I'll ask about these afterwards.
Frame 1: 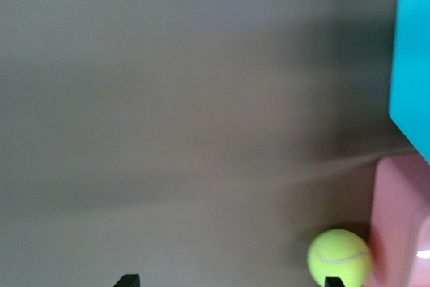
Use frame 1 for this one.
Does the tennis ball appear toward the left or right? right
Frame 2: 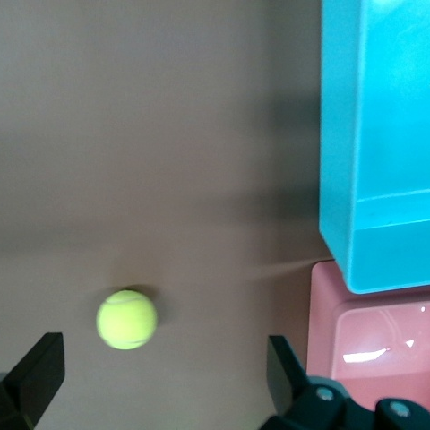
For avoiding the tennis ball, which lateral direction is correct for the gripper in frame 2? right
